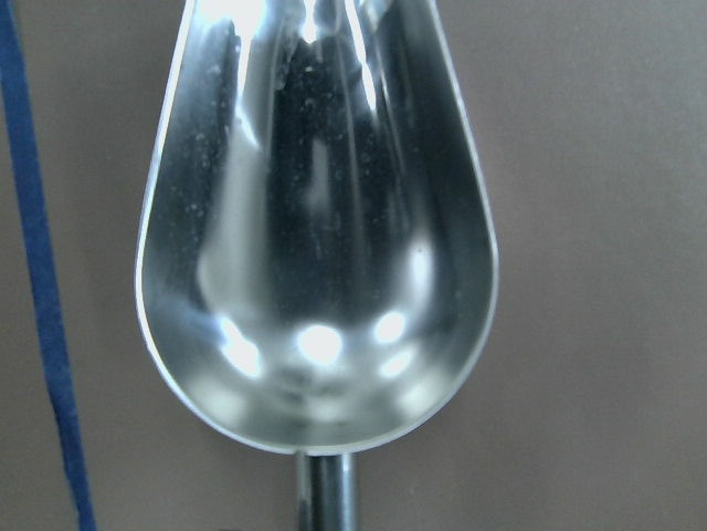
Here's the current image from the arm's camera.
[request] From the camera, how far is the point at (x=106, y=438), in cm?
[reply] 18.5
[request] what depth is the point at (x=19, y=512) at
In cm, please.
[reply] 18.8
[request] Compute the depth of the point at (x=140, y=479) in camera coordinates. In cm, please.
[reply] 18.6
